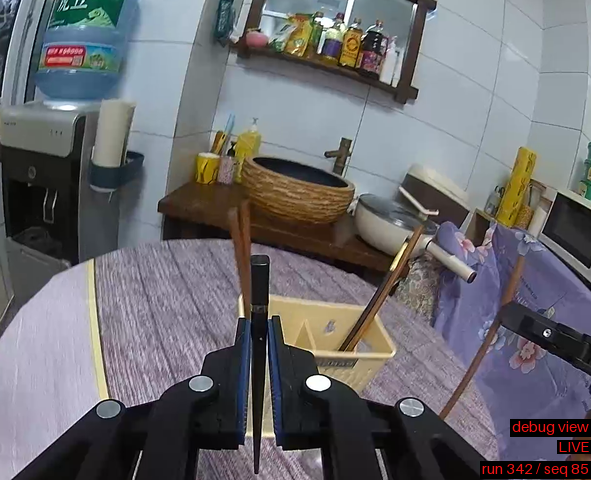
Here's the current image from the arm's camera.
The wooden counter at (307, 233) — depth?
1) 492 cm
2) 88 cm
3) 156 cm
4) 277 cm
2)

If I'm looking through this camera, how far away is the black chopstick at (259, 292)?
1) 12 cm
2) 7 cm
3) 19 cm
1)

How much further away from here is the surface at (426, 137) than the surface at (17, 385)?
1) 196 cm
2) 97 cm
2)

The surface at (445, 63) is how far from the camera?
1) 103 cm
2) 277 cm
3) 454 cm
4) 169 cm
1)

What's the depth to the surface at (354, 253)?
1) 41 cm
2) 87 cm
2)

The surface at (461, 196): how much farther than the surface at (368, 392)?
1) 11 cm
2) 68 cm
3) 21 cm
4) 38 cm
2)

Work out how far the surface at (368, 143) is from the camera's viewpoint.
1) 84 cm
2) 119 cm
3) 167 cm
2)

